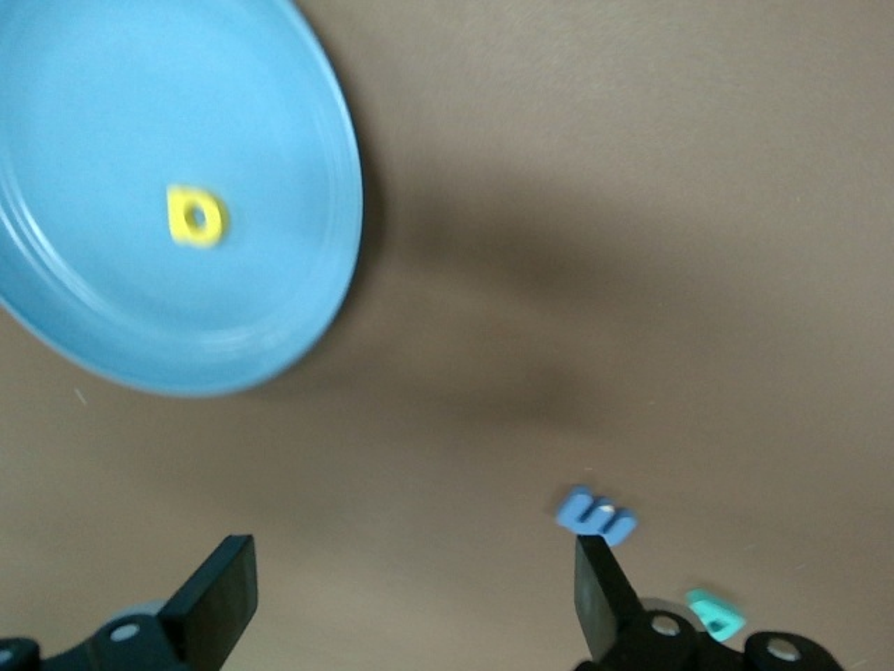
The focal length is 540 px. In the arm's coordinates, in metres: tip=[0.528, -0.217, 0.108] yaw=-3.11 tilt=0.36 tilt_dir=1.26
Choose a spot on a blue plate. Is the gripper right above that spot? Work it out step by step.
Blue plate: at (134, 101)
Where the gripper would land: (459, 370)
Offset right in the image ≈ -0.139 m
Offset up in the image ≈ 0.125 m
Image right, in the arm's axes = (cos(yaw), sin(yaw)) = (cos(-3.11), sin(-3.11)) = (-1.000, -0.032)
Image up, in the arm's axes = (-sin(yaw), cos(yaw)) = (0.032, -1.000)
Move = offset right × image right + offset up × image up = -0.139 × (-1.000, -0.032) + 0.125 × (0.032, -1.000) = (0.143, -0.121) m
New position = tip + move = (0.528, -0.217) + (0.143, -0.121) = (0.671, -0.338) m
Distance to move = √(0.143² + (-0.121)²) = 0.187 m
Lined up (within 0.02 m)? 0.187 ≥ 0.02, so no
